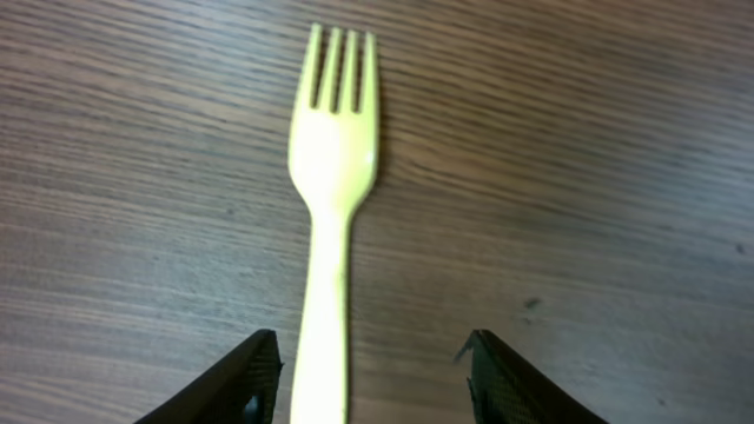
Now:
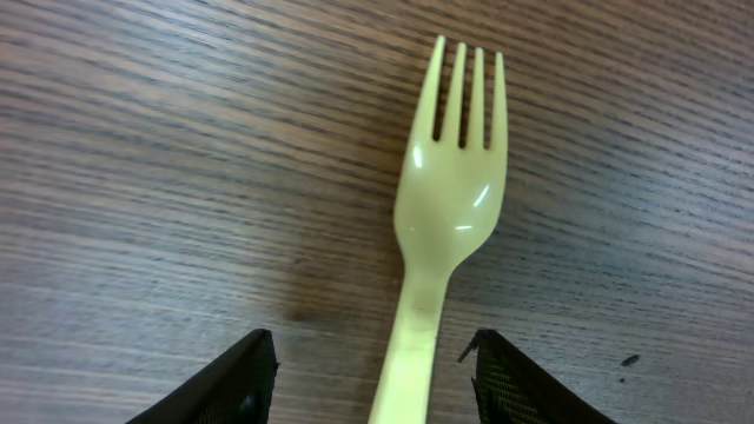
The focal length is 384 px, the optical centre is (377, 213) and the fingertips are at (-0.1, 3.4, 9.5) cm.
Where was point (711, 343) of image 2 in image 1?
[610, 288]
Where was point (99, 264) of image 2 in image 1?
[89, 214]
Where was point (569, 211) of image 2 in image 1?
[453, 166]
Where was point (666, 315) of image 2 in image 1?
[561, 261]
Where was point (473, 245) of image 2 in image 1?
[360, 195]
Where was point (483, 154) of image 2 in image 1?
[353, 117]
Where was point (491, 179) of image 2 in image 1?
[364, 138]
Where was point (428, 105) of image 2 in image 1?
[307, 79]
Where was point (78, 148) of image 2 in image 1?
[67, 127]
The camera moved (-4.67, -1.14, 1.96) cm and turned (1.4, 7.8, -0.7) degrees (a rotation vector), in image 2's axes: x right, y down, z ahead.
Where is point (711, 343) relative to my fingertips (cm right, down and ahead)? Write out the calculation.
Same point in image 1: (610, 288)
Lens distortion: small
Corrected for the turn = (610, 288) rotated by (-1.4, -7.8, 0.7) degrees = (544, 295)
Disparity in x = 544 − 711 = -167 px
Pixels from centre = 544 − 377 = 167 px
Depth = (focal length × move right − pixels from centre × move ahead) / disparity = (384 × (-4.67) − 167 × 1.96) / (-167) = (-1793.28 − 327.32) / (-167) = -2120.6 / (-167) = 12.7 cm
Right of the camera ≈ 11.2 cm
Down from the camera ≈ 4.4 cm
Offset = (right, down, depth) − fingertips = (11.2, 4.4, 12.7) − (-0.1, 3.4, 9.5) = (11.3, 1.0, 3.2) cm
Between the fingers? no
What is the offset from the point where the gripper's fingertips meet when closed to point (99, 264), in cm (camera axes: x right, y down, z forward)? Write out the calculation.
Same point in image 1: (89, 214)
Lens distortion: small
Corrected for the turn = (89, 214) rotated by (-1.4, -7.8, 0.7) degrees = (-3, 220)
Disparity in x = -3 − 99 = -102 px
Pixels from centre = -3 − 377 = -380 px
Depth = (focal length × move right − pixels from centre × move ahead) / disparity = (384 × (-4.67) − (-380) × 1.96) / (-102) = (-1793.28 − (-744.8)) / (-102) = -1048.48 / (-102) = 10.3 cm
Right of the camera = (x − centre x) × depth / focal length = (99 − 377) × 10.3 / 384 = -7.5 cm
Down from the camera = (y − centre y) × depth / focal length = (264 − 213) × 10.3 / 384 = 1.4 cm
Offset = (right, down, depth) − fingertips = (-7.5, 1.4, 10.3) − (-0.1, 3.4, 9.5) = (-7.4, -2.0, 0.8) cm
Between the fingers? no
